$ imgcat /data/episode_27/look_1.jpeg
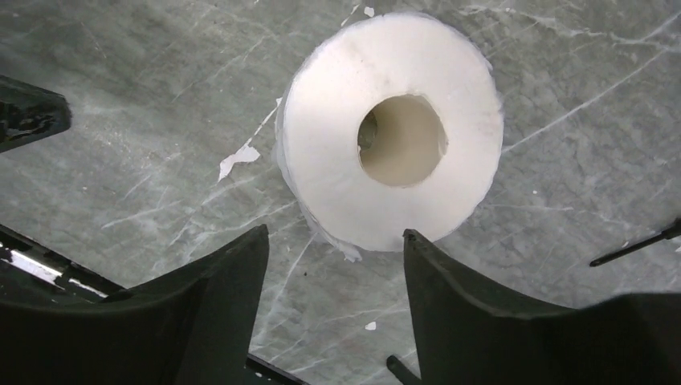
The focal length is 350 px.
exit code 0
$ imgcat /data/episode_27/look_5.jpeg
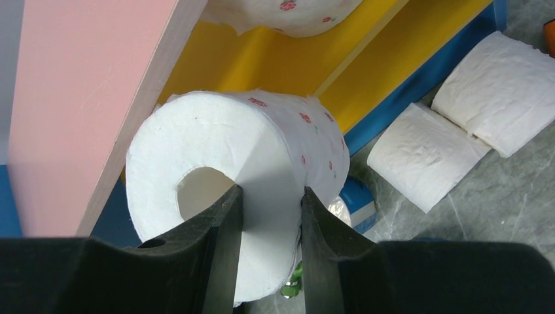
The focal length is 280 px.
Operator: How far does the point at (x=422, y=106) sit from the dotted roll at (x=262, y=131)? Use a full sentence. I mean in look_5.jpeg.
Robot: The dotted roll at (x=262, y=131) and the point at (x=422, y=106) are 296mm apart.
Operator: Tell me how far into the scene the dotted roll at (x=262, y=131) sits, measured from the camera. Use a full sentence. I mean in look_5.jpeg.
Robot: The camera is separated from the dotted roll at (x=262, y=131) by 127mm.
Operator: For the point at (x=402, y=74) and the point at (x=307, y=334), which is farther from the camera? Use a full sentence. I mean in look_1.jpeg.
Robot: Of the pair the point at (x=402, y=74) and the point at (x=307, y=334), the one farther out is the point at (x=307, y=334).
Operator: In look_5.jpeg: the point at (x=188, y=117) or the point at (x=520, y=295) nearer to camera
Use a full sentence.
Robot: Comparing the point at (x=188, y=117) with the point at (x=520, y=295), the nearer to the camera is the point at (x=520, y=295).
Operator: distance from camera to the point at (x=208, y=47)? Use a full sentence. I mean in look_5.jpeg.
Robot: Measured from the camera, the point at (x=208, y=47) is 296mm away.
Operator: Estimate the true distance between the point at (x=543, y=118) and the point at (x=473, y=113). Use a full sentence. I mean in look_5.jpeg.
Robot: A straight line from the point at (x=543, y=118) to the point at (x=473, y=113) would be 58mm long.
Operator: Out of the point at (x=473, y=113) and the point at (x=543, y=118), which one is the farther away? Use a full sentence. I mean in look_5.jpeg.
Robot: Between the point at (x=473, y=113) and the point at (x=543, y=118), the greater distance from the camera belongs to the point at (x=473, y=113).
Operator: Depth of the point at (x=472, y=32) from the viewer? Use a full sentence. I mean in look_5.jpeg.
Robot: Relative to the camera, the point at (x=472, y=32) sits at a depth of 361mm.
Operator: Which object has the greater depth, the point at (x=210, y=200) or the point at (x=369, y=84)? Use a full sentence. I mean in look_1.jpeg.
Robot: Given the point at (x=210, y=200) and the point at (x=369, y=84), the farther one from the lens is the point at (x=210, y=200).
